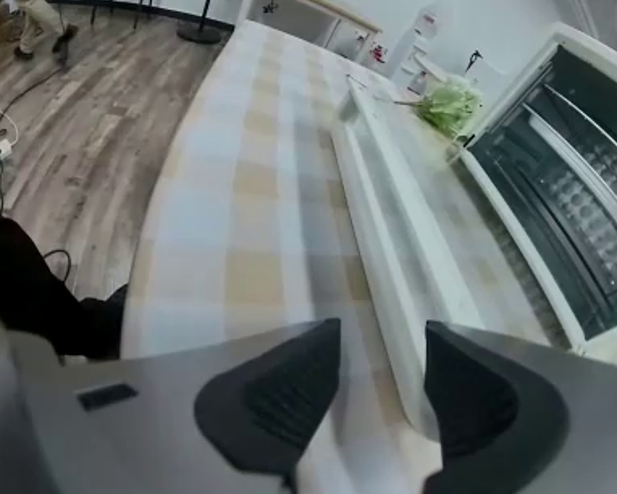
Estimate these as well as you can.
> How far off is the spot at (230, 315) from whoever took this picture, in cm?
12.3 centimeters
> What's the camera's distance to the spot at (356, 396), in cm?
11.9 centimeters
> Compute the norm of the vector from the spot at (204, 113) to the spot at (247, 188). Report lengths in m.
0.087 meters
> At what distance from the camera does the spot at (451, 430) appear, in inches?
3.2 inches
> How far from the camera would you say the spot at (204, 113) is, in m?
0.188 meters
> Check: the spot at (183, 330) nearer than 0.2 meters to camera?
yes
